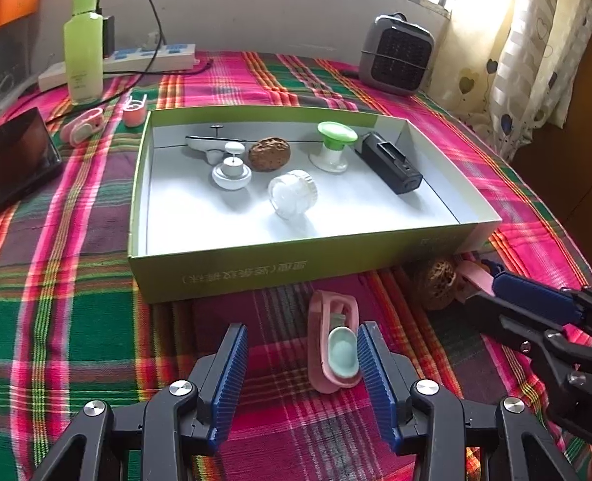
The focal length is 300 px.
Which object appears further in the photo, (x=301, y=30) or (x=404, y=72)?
(x=301, y=30)

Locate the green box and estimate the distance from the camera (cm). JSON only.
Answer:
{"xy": [303, 263], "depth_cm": 14.5}

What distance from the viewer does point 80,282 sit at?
0.131 metres

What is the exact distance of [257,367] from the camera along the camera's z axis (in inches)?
4.97

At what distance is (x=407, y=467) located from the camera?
0.102 metres

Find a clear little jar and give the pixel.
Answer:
(293, 194)

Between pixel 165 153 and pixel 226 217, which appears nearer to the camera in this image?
pixel 226 217

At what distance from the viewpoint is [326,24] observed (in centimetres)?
52.7

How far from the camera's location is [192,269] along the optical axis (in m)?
0.122

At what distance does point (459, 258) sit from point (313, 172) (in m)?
0.130

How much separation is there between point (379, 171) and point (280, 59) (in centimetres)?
35.6

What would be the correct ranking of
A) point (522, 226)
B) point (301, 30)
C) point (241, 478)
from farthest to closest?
point (301, 30), point (522, 226), point (241, 478)

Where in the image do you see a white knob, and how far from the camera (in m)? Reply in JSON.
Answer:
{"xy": [232, 173], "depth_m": 0.187}

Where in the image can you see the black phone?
(22, 156)

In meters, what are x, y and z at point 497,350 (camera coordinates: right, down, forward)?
(0.130, 0.070, 0.153)

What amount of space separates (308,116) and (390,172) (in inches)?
3.27

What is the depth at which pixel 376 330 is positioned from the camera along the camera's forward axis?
4.14 inches

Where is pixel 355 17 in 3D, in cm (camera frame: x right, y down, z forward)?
(12.8, -49.6, 52.5)

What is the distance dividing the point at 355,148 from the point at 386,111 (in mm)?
160

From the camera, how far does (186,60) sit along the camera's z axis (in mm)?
351

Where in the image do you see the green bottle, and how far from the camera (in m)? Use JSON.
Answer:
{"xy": [83, 49], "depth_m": 0.217}

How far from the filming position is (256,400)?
11.6 cm

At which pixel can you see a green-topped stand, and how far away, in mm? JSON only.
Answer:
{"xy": [335, 146], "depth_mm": 225}
